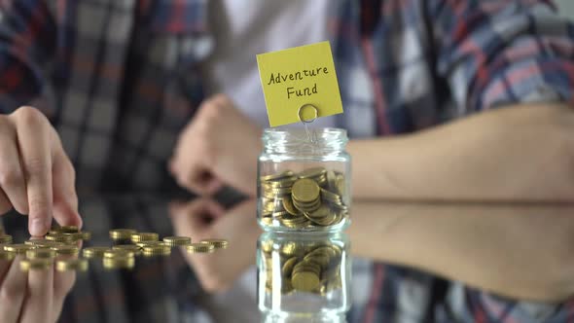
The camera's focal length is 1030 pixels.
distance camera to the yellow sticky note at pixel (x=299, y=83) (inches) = 27.3
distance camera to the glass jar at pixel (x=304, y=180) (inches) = 27.5
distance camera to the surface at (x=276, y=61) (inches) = 27.1
